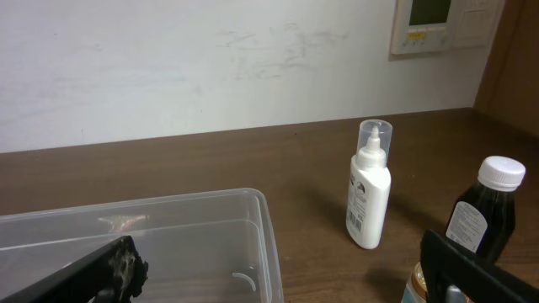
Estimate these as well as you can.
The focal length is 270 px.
1. To move the view from the white bottle near (369, 184) over to the dark bottle near (480, 228), should the frame pan right or left?
Right
2. With col = 1 - int(2 * x / width), which index would the dark bottle near (480, 228) get, column 0 or column 1?
Column 0
